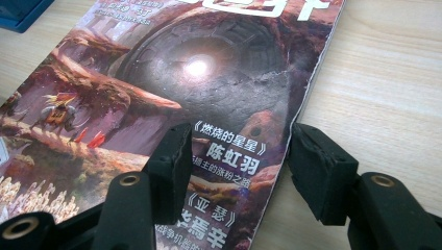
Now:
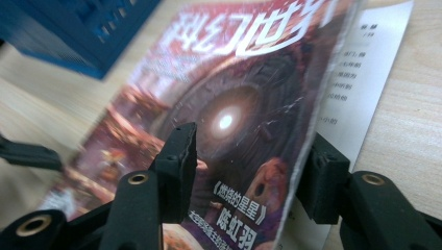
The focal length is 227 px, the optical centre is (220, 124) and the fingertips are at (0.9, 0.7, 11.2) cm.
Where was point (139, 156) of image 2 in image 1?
[94, 98]
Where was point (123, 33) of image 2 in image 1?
out of view
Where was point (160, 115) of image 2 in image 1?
[118, 57]
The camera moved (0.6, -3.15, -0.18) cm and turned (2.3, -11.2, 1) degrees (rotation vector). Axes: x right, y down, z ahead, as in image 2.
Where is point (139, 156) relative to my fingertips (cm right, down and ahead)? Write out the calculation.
Match in image 1: (94, 98)
Lens distortion: small
With the camera's turn undone = (94, 98) rotated by (-2.3, 11.2, -1) degrees = (147, 111)
Parallax in y = 111 - 156 = -45 px
Pixels from centre = 111 - 124 = -13 px
Depth = (focal length * move down - pixels from centre * move ahead) / parallax = (227 * (-3.15) - (-13) * (-0.18)) / (-45) = (-715.05 - 2.34) / (-45) = -717.39 / (-45) = 15.9 cm
Right of the camera = (x - centre x) * depth / focal length = (139 - 220) * 15.9 / 227 = -5.7 cm
Down from the camera = (y - centre y) * depth / focal length = (156 - 124) * 15.9 / 227 = 2.2 cm
From the fingertips = (right, down, depth) - fingertips = (-5.7, 2.2, 15.9) - (0.9, 0.7, 11.2) = (-6.6, 1.5, 4.7) cm
Between the fingers? no
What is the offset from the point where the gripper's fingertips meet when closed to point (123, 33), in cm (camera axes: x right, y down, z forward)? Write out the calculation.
Match in image 1: out of view, so can't triangulate
Depth by eye: about 23.4 cm
Right of the camera = (x - centre x) * depth / focal length = (123 - 220) * 23.4 / 227 = -10.0 cm
Down from the camera = (y - centre y) * depth / focal length = (33 - 124) * 23.4 / 227 = -9.4 cm
From the fingertips = (right, down, depth) - fingertips = (-10.0, -9.4, 23.4) - (0.9, 0.7, 11.2) = (-10.9, -10.1, 12.2) cm
Between the fingers? no
